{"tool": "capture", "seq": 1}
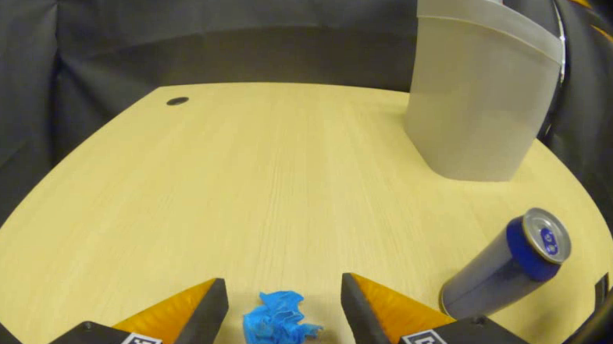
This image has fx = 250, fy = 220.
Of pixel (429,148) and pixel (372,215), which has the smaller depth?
Pixel (372,215)
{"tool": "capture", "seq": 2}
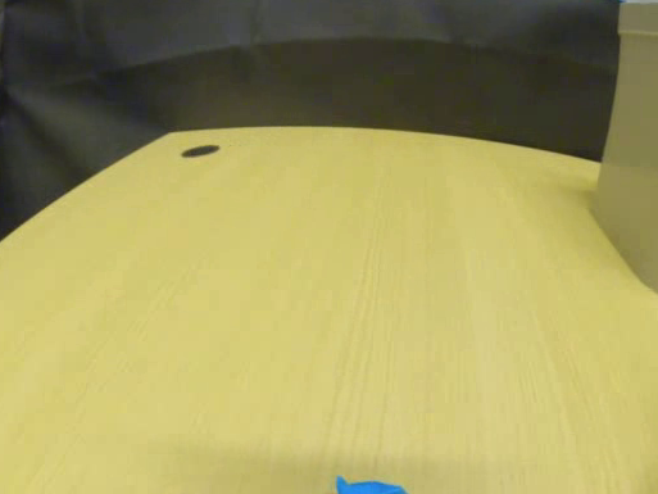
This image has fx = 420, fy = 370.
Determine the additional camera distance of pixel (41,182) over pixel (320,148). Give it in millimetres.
274 mm
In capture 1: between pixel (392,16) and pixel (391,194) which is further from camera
Pixel (392,16)
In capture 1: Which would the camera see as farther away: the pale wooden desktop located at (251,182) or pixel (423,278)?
The pale wooden desktop located at (251,182)
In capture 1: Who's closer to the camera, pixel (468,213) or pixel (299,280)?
Pixel (299,280)
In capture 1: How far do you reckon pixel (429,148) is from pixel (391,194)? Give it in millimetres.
129 mm
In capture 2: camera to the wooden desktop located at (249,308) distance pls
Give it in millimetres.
255 mm
